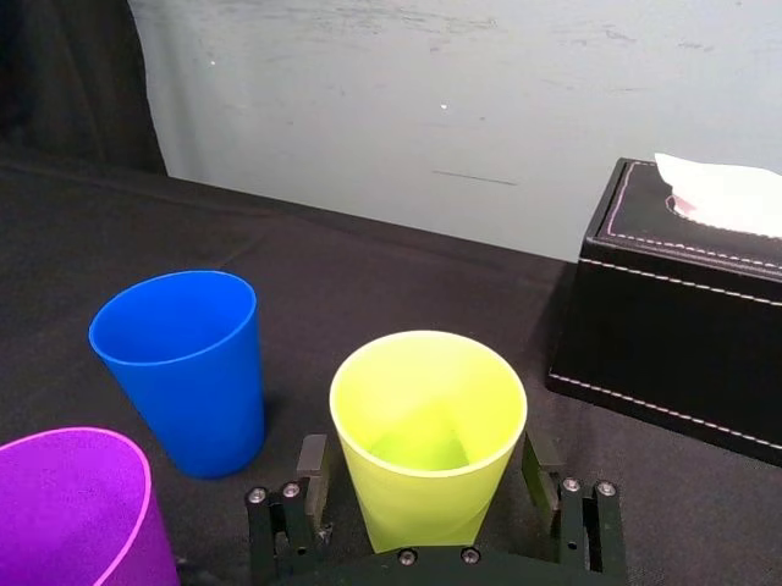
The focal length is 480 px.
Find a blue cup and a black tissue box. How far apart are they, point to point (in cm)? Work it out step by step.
Blue cup: pixel (185, 368), depth ≈ 17.2 cm
Black tissue box: pixel (684, 318), depth ≈ 21.1 cm
Gap across the image ≈ 20.4 cm
Depth gap = 21.1 - 17.2 = 3.9 cm
Distance = √(gap across the image² + depth gap²) = √(20.4² + 3.9²) = 20.8 cm
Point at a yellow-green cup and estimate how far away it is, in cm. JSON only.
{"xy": [428, 441], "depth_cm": 18.9}
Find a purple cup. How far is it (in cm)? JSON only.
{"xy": [73, 506], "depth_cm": 15.5}
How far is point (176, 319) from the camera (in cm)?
22.4
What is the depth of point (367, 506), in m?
0.16
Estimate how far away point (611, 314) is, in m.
0.23
